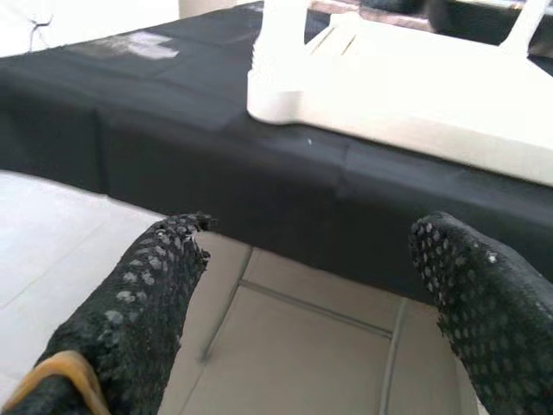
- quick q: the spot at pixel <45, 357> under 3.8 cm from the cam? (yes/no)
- no
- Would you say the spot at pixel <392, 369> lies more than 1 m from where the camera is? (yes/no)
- no
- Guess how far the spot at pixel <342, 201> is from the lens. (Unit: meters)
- 0.275 m
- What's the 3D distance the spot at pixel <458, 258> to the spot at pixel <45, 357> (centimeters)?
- 8.0 cm
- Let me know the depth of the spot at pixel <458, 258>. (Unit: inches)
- 3.1 in
